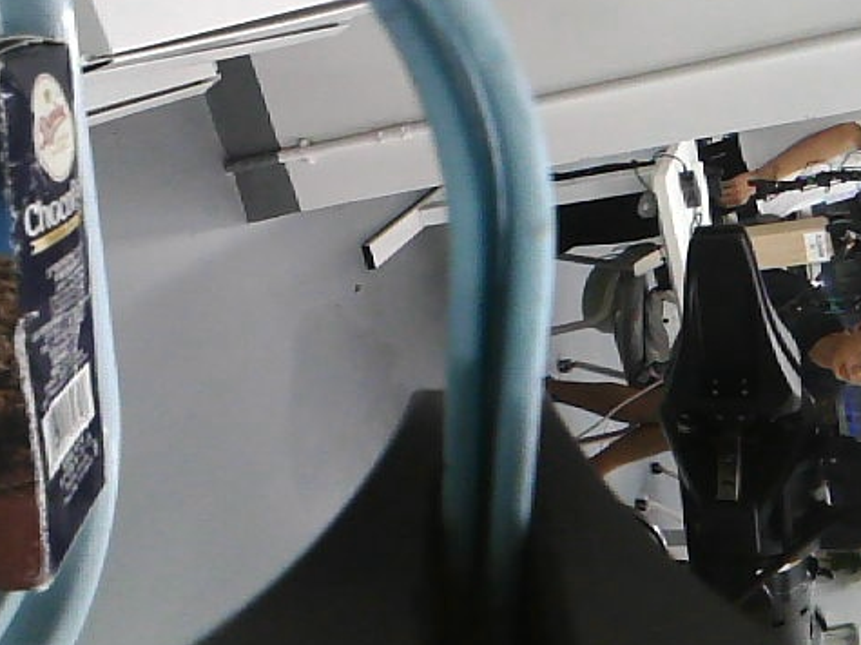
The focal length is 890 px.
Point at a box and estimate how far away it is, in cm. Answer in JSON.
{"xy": [13, 439], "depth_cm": 21.1}
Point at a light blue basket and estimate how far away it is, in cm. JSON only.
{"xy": [4, 644], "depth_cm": 22.3}
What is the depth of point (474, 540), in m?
0.091
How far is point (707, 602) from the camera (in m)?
0.068
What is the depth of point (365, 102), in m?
1.523
